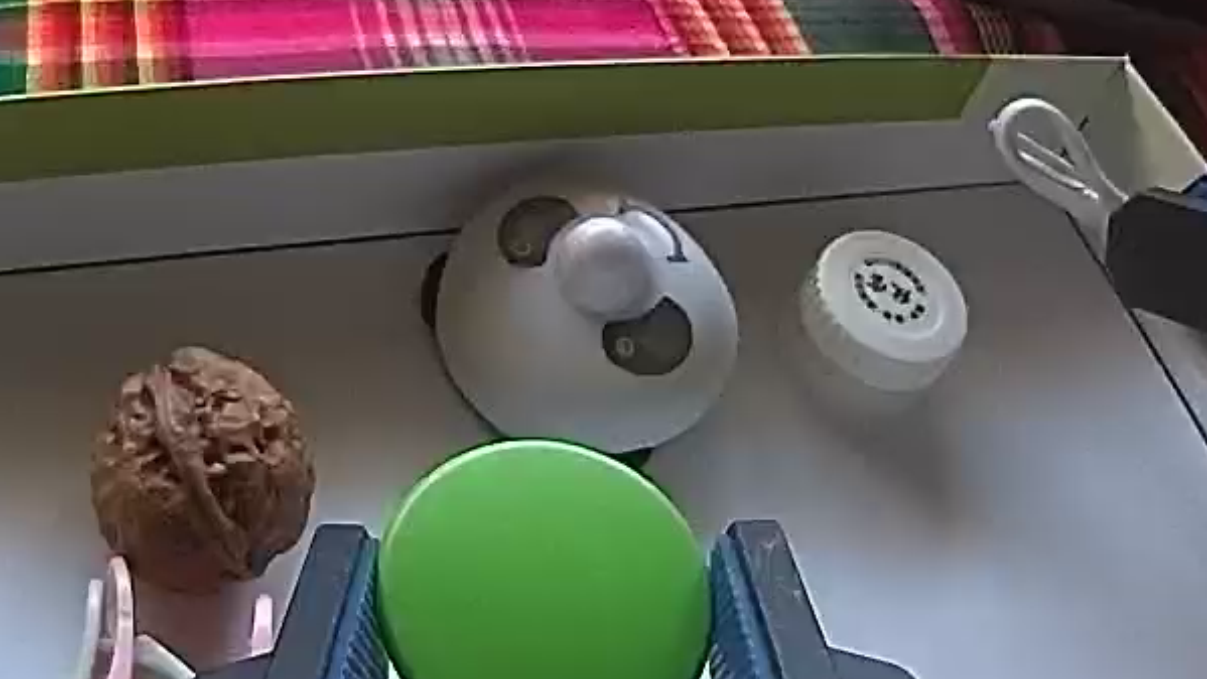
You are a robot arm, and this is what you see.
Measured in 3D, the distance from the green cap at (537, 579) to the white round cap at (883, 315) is 4 in.
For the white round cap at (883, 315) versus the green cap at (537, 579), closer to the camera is the green cap.
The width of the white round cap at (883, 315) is 1 in.
